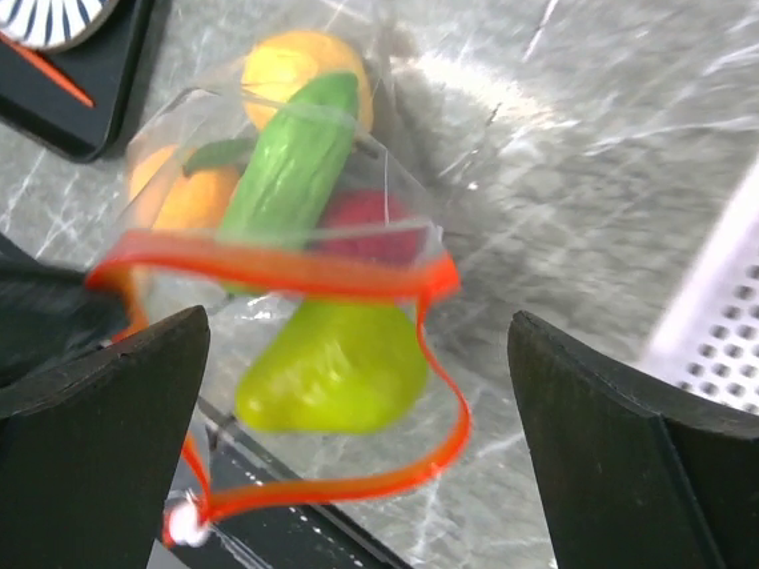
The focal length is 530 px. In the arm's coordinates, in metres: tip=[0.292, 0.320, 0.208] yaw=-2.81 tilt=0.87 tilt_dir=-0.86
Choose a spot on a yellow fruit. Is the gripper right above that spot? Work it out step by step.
Yellow fruit: at (286, 60)
Spot straight below the gripper: (493, 262)
Gap right in the image ~ -0.100 m
Gap up in the image ~ 0.114 m
Image right, in the arm's axes = (cos(yaw), sin(yaw)) = (cos(-2.81), sin(-2.81)) = (-0.946, -0.326)
Image up, in the arm's axes = (-sin(yaw), cos(yaw)) = (0.326, -0.946)
Move = gap right * image right + gap up * image up = -0.100 * (-0.946, -0.326) + 0.114 * (0.326, -0.946) = (0.132, -0.075) m
New position = tip + move = (0.292, 0.320) + (0.132, -0.075) = (0.424, 0.245) m
Length of the move = sqrt(0.132**2 + (-0.075)**2) = 0.152 m
Lined up (within 0.02 m)? 0.152 >= 0.02, so no
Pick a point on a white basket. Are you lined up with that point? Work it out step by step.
White basket: at (718, 345)
Spot straight below the gripper: (493, 262)
Gap right in the image ~ 0.120 m
Gap up in the image ~ -0.040 m
Image right, in the arm's axes = (cos(yaw), sin(yaw)) = (cos(-2.81), sin(-2.81)) = (-0.946, -0.326)
Image up, in the arm's axes = (-sin(yaw), cos(yaw)) = (0.326, -0.946)
Move = gap right * image right + gap up * image up = 0.120 * (-0.946, -0.326) + (-0.040) * (0.326, -0.946) = (-0.127, -0.001) m
New position = tip + move = (0.292, 0.320) + (-0.127, -0.001) = (0.165, 0.319) m
Length of the move = sqrt((-0.127)**2 + (-0.001)**2) = 0.127 m
Lined up (within 0.02 m)? 0.127 >= 0.02, so no
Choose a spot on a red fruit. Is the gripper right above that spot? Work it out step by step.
Red fruit: at (360, 207)
Spot straight below the gripper: (493, 262)
Gap right in the image ~ -0.058 m
Gap up in the image ~ 0.033 m
Image right, in the arm's axes = (cos(yaw), sin(yaw)) = (cos(-2.81), sin(-2.81)) = (-0.946, -0.326)
Image up, in the arm's axes = (-sin(yaw), cos(yaw)) = (0.326, -0.946)
Move = gap right * image right + gap up * image up = -0.058 * (-0.946, -0.326) + 0.033 * (0.326, -0.946) = (0.066, -0.012) m
New position = tip + move = (0.292, 0.320) + (0.066, -0.012) = (0.358, 0.308) m
Length of the move = sqrt(0.066**2 + (-0.012)**2) = 0.067 m
Lined up (within 0.02 m)? 0.067 >= 0.02, so no
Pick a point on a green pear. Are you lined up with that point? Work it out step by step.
Green pear: at (342, 369)
Spot straight below the gripper: (493, 262)
Gap right in the image ~ -0.039 m
Gap up in the image ~ -0.037 m
Image right, in the arm's axes = (cos(yaw), sin(yaw)) = (cos(-2.81), sin(-2.81)) = (-0.946, -0.326)
Image up, in the arm's axes = (-sin(yaw), cos(yaw)) = (0.326, -0.946)
Move = gap right * image right + gap up * image up = -0.039 * (-0.946, -0.326) + (-0.037) * (0.326, -0.946) = (0.025, 0.048) m
New position = tip + move = (0.292, 0.320) + (0.025, 0.048) = (0.317, 0.368) m
Length of the move = sqrt(0.025**2 + 0.048**2) = 0.054 m
Lined up (within 0.02 m)? 0.054 >= 0.02, so no
